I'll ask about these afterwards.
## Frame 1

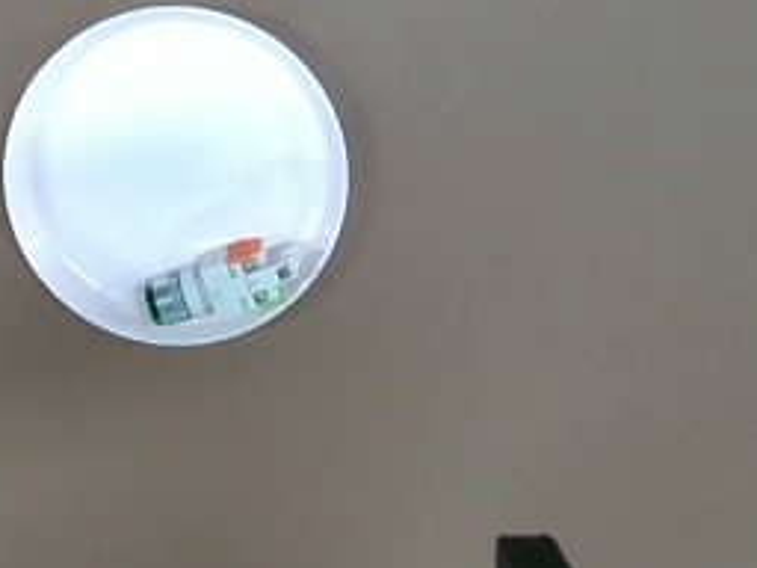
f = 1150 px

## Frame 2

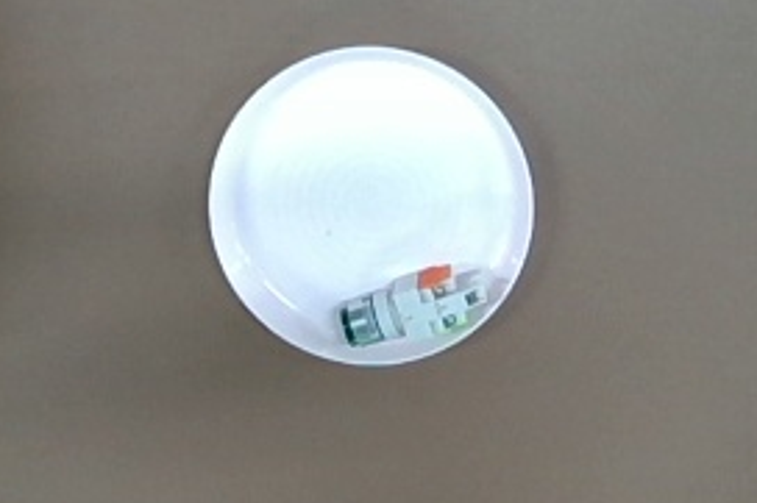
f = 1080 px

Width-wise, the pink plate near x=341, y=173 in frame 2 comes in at 18.3cm.
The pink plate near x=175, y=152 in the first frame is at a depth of 61.9cm.
